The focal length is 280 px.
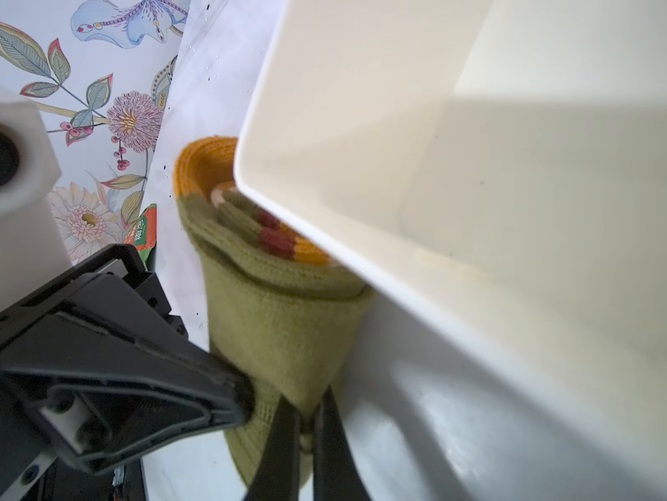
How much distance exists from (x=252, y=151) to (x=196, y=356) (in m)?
0.075

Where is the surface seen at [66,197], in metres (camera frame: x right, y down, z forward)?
(-0.445, -0.082, 0.415)

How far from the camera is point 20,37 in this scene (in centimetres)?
32.1

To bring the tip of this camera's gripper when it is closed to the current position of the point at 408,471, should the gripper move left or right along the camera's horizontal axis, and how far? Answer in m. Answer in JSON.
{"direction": "right", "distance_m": 0.035}

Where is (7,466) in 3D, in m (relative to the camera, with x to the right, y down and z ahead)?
(-0.116, 0.072, 0.090)

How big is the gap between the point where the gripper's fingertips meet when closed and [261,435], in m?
0.019

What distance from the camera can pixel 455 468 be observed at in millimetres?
89

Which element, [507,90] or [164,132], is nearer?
[507,90]

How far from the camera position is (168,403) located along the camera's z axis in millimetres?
108

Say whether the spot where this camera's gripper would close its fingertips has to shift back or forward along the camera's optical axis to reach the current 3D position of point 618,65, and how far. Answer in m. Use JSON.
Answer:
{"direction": "back", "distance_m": 0.025}

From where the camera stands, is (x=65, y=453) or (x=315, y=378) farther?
(x=65, y=453)

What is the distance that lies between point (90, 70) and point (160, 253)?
0.312 m

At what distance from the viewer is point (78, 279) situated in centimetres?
11.2

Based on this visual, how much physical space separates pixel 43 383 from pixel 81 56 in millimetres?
505

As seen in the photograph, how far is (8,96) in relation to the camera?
71mm

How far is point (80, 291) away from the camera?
10.5 cm

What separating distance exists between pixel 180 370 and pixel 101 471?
2.47 inches

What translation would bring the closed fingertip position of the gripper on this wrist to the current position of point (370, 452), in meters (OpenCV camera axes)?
(0.024, 0.023, 0.012)

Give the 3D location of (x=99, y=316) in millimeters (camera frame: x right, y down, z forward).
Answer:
(-90, 23, 99)

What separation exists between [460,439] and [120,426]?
127mm

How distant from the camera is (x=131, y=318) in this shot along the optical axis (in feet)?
0.334

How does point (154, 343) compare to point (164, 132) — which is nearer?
point (154, 343)

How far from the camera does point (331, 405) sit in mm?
82

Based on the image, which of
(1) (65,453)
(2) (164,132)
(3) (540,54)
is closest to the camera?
(3) (540,54)

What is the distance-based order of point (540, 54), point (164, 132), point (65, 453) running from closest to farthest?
point (540, 54)
point (65, 453)
point (164, 132)

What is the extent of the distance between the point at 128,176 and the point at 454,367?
0.572 metres

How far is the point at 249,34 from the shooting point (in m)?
0.225
